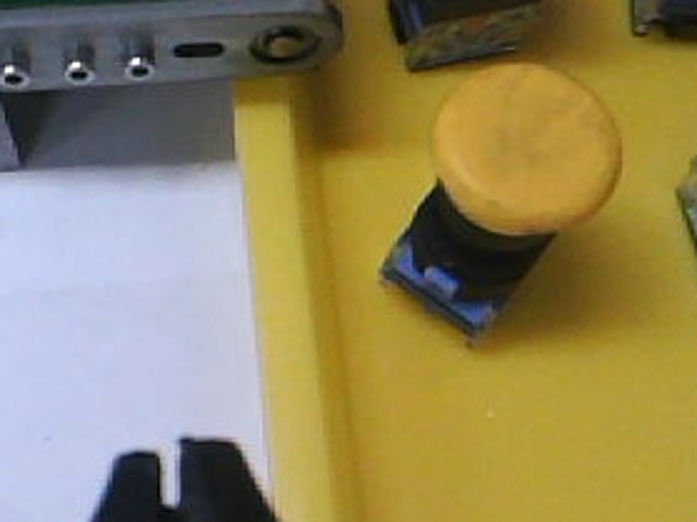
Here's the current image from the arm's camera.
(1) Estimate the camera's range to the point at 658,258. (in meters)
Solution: 0.333 m.
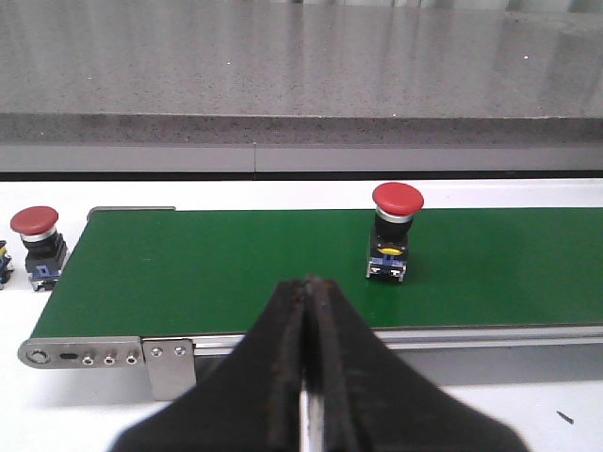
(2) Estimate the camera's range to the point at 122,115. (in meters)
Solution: 0.547 m.
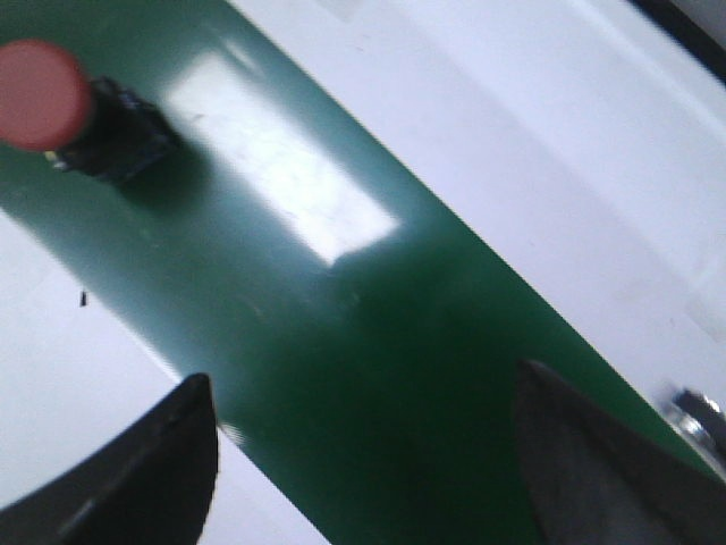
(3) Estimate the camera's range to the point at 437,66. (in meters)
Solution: 0.324 m.
